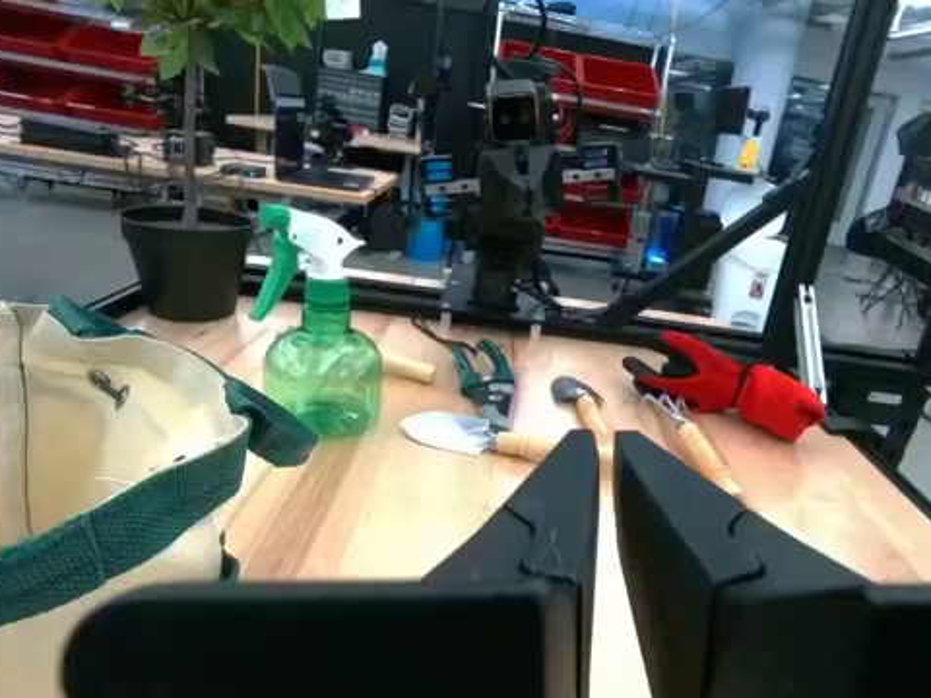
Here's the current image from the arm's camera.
[request] After exchanging the two side halves of this picture, would the left half contain the wooden tool handle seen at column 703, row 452?
[reply] Yes.
[request] If someone pokes the right side of the wooden tool handle from the camera's perspective, does it slide closer or farther with respect to the green spray bottle seen at column 322, row 359?
[reply] Closer.
